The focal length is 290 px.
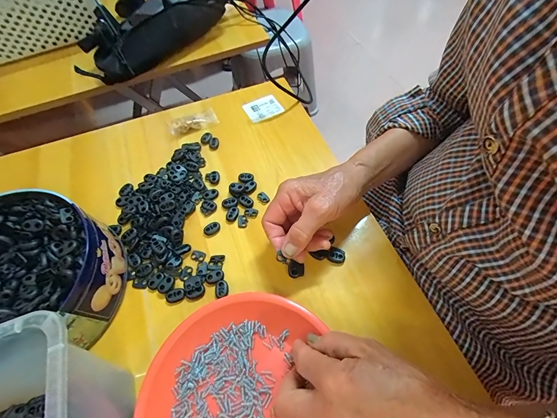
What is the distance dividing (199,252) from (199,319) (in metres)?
0.09

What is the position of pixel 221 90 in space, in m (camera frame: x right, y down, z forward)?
(-0.294, -0.619, 1.491)

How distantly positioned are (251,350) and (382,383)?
141 mm

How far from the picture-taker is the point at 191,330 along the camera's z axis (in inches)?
11.59

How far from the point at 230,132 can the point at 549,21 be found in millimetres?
383

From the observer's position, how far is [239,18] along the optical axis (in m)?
0.63

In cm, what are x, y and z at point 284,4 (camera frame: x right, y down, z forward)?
(3.0, -93.0, 129.6)

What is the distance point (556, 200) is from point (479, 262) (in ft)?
0.28

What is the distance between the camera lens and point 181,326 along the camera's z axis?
29.3cm

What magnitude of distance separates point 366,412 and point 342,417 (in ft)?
0.06

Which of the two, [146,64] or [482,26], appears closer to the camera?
[482,26]

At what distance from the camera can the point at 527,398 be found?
0.975 feet

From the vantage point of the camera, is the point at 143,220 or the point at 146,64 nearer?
the point at 143,220

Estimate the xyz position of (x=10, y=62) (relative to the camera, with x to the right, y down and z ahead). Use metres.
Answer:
(-0.568, -0.311, 0.611)

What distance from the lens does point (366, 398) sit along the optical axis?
201 mm

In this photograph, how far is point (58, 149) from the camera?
0.47 meters

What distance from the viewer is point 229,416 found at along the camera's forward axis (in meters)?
0.27

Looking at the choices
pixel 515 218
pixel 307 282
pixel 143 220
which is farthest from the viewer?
pixel 143 220

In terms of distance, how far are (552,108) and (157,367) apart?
0.35 m

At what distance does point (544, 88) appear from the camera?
151 mm

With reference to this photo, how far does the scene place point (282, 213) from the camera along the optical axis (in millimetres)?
311

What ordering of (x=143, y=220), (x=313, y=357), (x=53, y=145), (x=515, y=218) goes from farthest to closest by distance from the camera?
1. (x=53, y=145)
2. (x=143, y=220)
3. (x=313, y=357)
4. (x=515, y=218)
